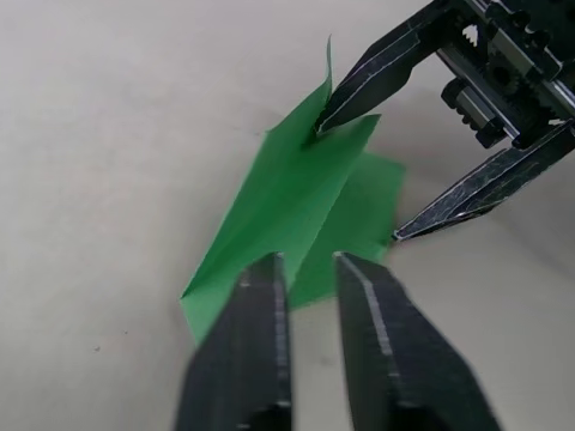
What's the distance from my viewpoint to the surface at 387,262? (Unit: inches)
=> approx. 7.3 in
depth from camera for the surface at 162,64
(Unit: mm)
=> approx. 254 mm
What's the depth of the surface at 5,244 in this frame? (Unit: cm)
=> approx. 16.0 cm
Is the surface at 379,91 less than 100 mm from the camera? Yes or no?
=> no
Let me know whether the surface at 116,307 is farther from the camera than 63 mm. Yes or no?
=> yes
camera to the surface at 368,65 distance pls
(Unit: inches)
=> approx. 8.2 in
